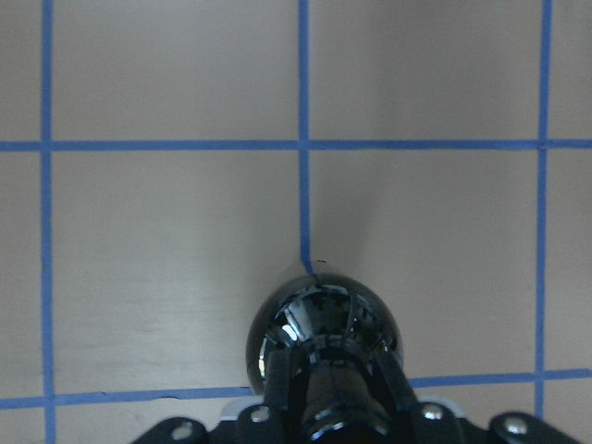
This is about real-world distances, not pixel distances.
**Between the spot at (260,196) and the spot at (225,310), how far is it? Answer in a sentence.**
It's about 118 mm.

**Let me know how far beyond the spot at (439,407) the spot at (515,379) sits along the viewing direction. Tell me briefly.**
Roughly 331 mm farther from the camera.

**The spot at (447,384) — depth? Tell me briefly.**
About 441 mm.

